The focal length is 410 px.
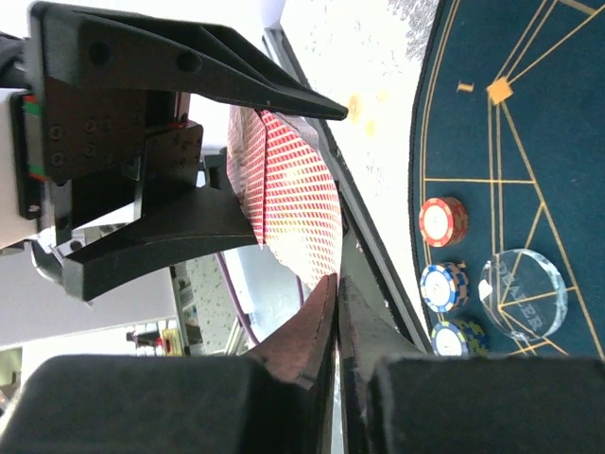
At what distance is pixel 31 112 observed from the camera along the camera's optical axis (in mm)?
148

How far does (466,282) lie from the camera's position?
317mm

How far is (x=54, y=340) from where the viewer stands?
2.14 m

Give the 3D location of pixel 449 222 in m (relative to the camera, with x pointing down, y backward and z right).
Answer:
(-0.003, -0.312, 0.116)

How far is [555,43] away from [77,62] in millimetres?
256

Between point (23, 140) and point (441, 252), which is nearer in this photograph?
point (23, 140)

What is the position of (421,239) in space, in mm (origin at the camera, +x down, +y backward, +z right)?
(12, -367, 109)

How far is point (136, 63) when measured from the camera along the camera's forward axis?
14.9cm

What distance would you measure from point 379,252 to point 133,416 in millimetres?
426

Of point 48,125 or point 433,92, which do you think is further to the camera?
point 433,92

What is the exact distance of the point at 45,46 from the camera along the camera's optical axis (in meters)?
0.14

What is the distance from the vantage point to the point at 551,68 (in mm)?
240

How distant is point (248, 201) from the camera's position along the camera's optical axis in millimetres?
221

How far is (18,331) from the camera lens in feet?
6.80

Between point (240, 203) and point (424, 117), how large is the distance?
7.88 inches

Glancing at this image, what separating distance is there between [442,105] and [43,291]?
233.5 centimetres

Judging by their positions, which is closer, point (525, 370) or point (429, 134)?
point (525, 370)

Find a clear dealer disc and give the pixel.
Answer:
(522, 293)
